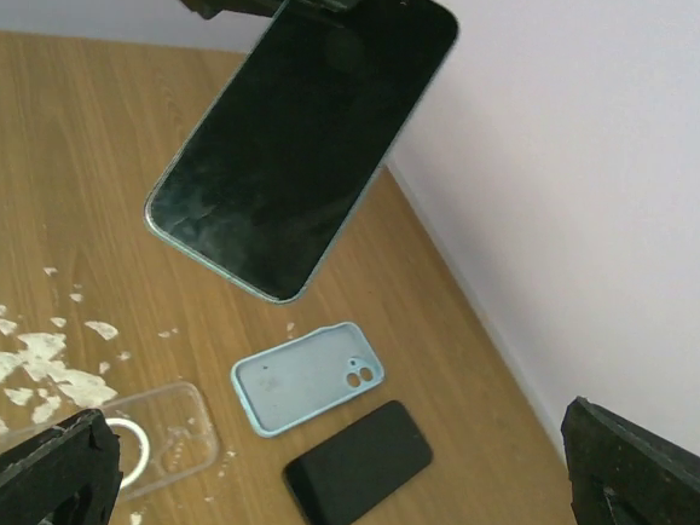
- Locate the empty blue case and estimate the distance from the camera (m).
- (310, 376), 0.467 metres
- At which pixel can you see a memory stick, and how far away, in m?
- I can't tell, because I don't see any memory stick.
- Would you say the spot at pixel (486, 309) lies more than 2 metres from where the camera is? Reply YES or NO.
- NO
- In this picture, how far from the camera is the spot at pixel (657, 104)?
- Around 0.446 metres.
